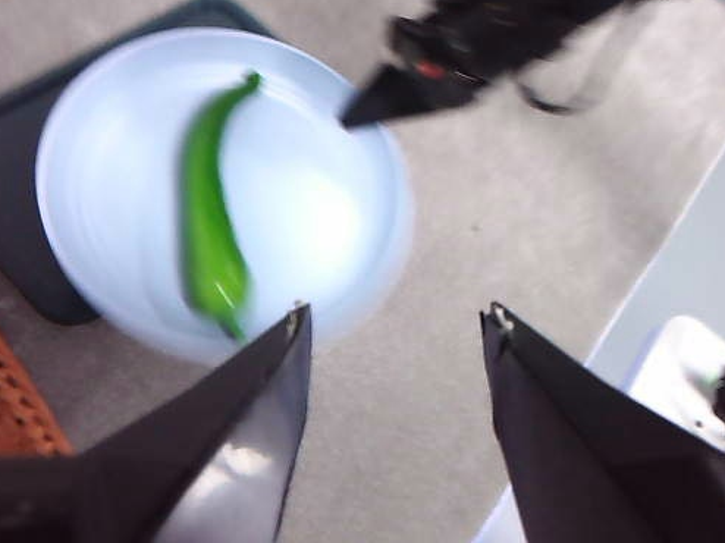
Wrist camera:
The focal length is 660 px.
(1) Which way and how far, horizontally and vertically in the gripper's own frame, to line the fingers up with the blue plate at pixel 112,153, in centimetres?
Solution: Move 14.5 centimetres left and 2.8 centimetres down.
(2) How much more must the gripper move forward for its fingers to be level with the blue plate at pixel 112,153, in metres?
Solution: Approximately 0.207 metres.
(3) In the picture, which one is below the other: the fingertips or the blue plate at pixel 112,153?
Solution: In the picture, the fingertips are below the blue plate at pixel 112,153.
